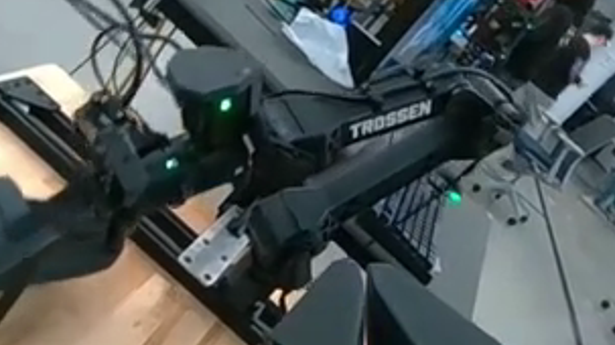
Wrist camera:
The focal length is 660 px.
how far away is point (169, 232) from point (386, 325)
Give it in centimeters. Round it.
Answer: 74 centimeters
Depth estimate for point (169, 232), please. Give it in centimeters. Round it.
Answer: 80 centimeters
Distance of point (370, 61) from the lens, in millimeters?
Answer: 1254 millimeters
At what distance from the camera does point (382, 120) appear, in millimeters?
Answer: 643 millimeters
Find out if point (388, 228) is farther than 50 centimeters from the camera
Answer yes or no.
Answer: yes
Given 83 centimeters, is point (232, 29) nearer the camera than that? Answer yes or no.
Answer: no
